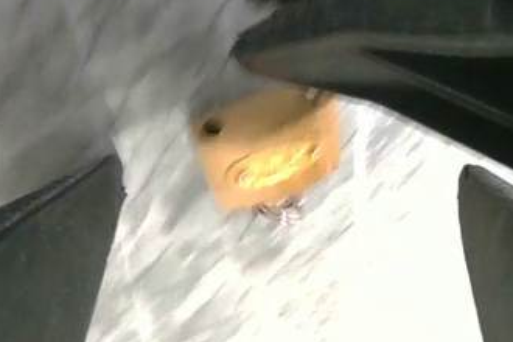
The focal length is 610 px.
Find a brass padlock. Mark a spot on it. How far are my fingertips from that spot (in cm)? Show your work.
Where the fingertips would meet: at (287, 175), depth: about 14.9 cm
Brass padlock: at (268, 146), depth: about 16.1 cm
Forward = object depth - fingertip depth = 16.1 - 14.9 = 1.2 cm
Right of the fingertips: about -0.6 cm
Down from the fingertips: about -0.6 cm
Distance = sqrt(forward^2 + right^2 + down^2) = sqrt(1.2^2 + (-0.6)^2 + (-0.6)^2) = 1.5 cm
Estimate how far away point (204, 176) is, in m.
0.169
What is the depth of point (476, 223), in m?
0.133
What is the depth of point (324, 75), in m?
0.114
